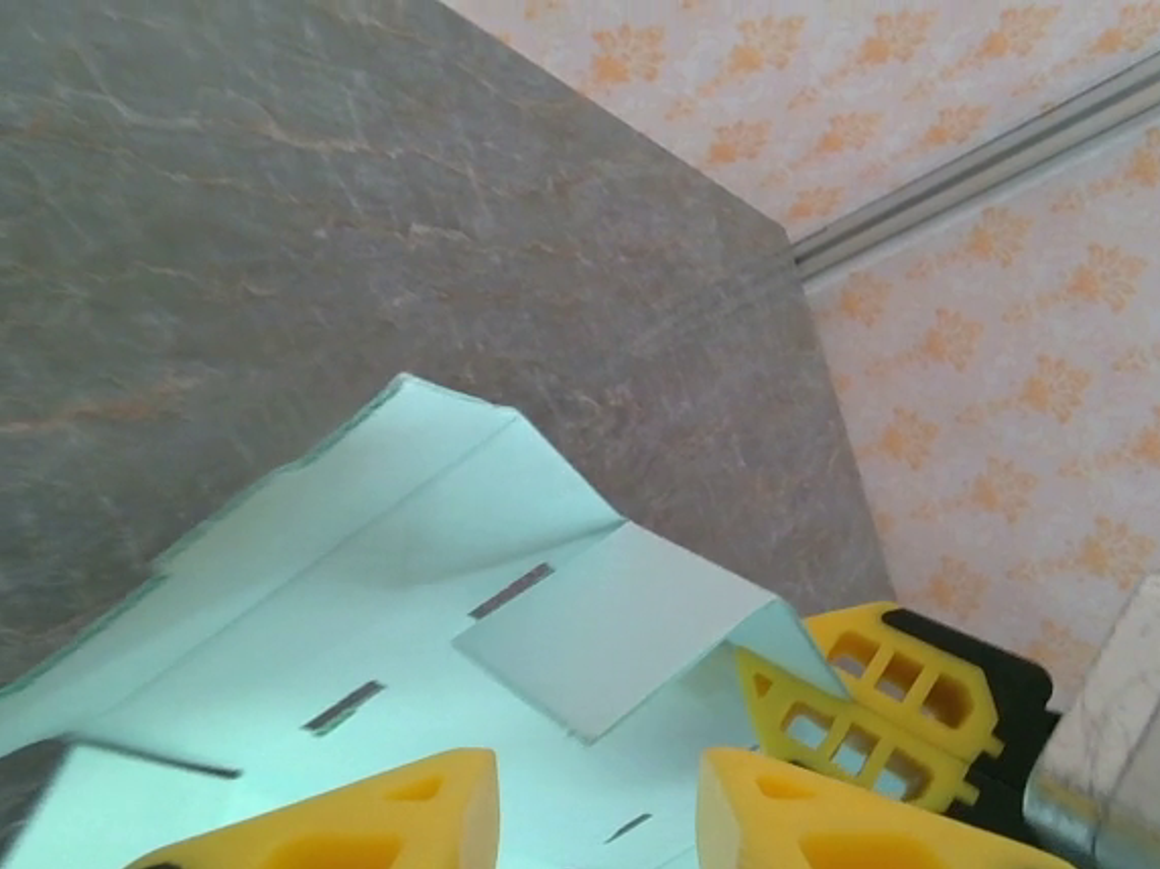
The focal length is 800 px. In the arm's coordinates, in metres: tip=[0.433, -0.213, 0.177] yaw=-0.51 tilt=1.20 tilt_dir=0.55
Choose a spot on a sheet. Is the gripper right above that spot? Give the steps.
Sheet: at (354, 589)
Spot straight below the gripper: (150, 843)
Gap right in the picture ≈ 0.001 m
Gap up in the picture ≈ 0.039 m
Picture right, in the arm's axes = (cos(yaw), sin(yaw)) = (cos(-0.51), sin(-0.51)) = (0.873, -0.488)
Picture up, in the arm's axes = (-sin(yaw), cos(yaw)) = (0.488, 0.873)
Move = gap right * picture right + gap up * picture up = 0.001 * (0.873, -0.488) + 0.039 * (0.488, 0.873) = (0.020, 0.034) m
Goal = tip + move = (0.433, -0.213) + (0.020, 0.034) = (0.453, -0.179) m
Length of the move = sqrt(0.020^2 + 0.034^2) = 0.039 m
Lined up (within 0.02 m)? 0.039 >= 0.02, so no
